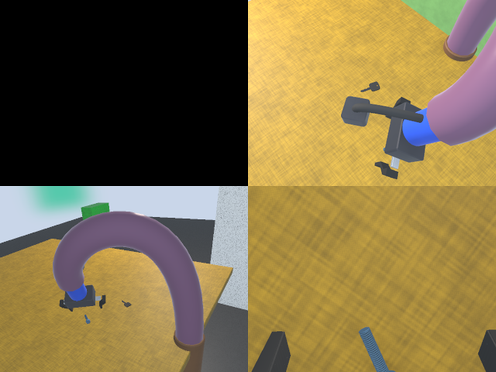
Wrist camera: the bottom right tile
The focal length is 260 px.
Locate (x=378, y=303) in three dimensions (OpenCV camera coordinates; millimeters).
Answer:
(4, 16, 173)

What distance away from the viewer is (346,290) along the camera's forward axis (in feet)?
0.560

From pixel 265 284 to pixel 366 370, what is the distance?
8.9cm

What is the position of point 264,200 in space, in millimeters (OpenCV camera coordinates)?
(-68, -50, 160)

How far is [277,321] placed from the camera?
0.171 m

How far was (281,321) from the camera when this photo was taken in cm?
17.1

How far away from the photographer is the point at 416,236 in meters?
0.168

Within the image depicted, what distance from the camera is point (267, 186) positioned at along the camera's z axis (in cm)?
15.9

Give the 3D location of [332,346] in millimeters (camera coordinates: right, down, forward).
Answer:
(-27, 46, 175)

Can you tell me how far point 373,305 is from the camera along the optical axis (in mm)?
173

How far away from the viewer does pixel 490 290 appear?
6.92 inches

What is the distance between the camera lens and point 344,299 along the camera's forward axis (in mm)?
171

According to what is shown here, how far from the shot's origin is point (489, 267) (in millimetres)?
174
